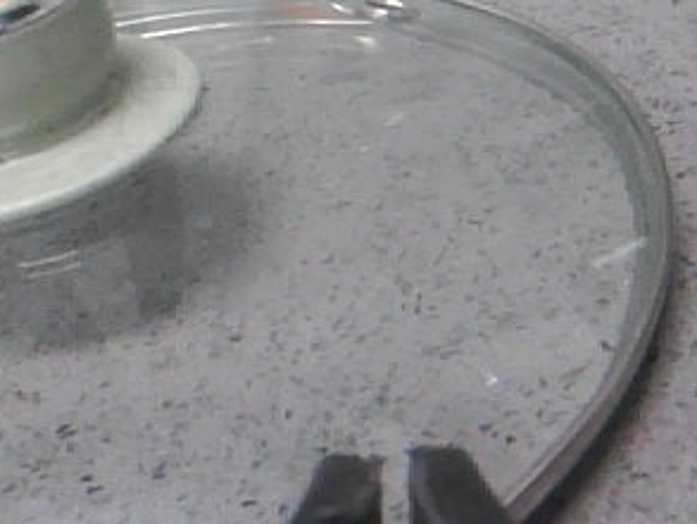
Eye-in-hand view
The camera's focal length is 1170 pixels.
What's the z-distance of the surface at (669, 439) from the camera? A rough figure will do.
0.18 m.
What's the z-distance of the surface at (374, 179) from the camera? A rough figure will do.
0.26 m.
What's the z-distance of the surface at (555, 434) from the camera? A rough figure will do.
0.19 m.
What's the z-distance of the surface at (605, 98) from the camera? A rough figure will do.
0.27 m.
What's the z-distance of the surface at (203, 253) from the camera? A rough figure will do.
0.24 m.
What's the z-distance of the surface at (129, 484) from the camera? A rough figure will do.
0.19 m.
